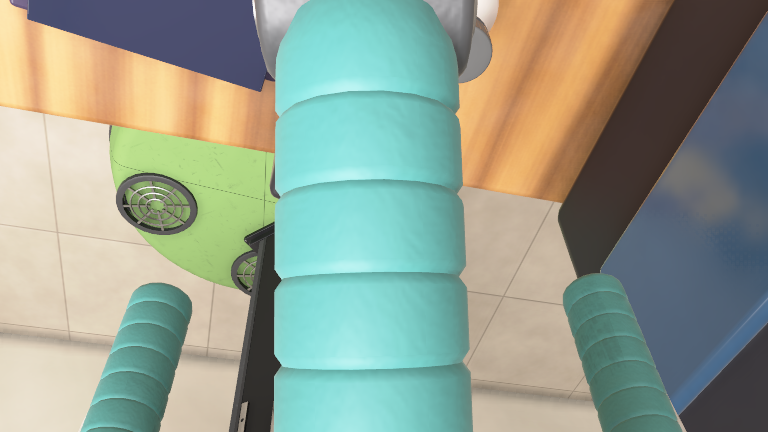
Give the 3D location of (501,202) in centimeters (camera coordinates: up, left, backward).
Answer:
(3.0, -26.4, -147.6)

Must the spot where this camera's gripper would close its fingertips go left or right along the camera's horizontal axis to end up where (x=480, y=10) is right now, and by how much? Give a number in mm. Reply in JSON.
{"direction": "right", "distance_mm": 48}

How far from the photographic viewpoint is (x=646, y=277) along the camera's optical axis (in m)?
0.327

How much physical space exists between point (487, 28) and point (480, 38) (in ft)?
0.125

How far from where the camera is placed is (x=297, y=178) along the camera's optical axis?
4.4 cm

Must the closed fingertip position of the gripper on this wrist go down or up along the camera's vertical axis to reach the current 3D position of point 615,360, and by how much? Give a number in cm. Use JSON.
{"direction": "down", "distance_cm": 3.2}

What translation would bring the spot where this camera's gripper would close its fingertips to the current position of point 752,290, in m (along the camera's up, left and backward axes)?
(-0.032, -0.146, -0.124)

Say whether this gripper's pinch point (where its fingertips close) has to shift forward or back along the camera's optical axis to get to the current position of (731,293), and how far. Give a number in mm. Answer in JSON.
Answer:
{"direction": "forward", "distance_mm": 135}

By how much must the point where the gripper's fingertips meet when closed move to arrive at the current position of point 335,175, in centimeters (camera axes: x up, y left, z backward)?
(0.0, 0.1, 9.0)

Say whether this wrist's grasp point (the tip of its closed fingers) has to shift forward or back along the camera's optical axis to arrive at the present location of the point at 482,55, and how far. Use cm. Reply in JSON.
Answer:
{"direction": "forward", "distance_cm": 16.5}

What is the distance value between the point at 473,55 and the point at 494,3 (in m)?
0.046

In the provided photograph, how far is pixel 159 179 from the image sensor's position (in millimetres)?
1097

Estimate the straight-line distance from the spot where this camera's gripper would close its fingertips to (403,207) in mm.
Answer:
91

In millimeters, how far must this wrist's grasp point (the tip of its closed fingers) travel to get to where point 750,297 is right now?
194

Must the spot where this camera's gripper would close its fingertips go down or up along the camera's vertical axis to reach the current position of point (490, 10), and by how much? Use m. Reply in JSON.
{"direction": "up", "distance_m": 0.098}

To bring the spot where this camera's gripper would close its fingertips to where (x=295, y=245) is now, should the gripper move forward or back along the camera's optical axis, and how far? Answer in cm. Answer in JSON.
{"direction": "back", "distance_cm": 8.9}

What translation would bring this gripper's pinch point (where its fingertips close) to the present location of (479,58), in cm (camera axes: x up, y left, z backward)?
(6.8, -4.5, -16.6)

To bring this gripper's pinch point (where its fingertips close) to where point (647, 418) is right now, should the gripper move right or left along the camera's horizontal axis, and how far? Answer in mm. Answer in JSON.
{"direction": "right", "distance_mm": 50}

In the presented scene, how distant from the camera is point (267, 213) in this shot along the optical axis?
116.1cm
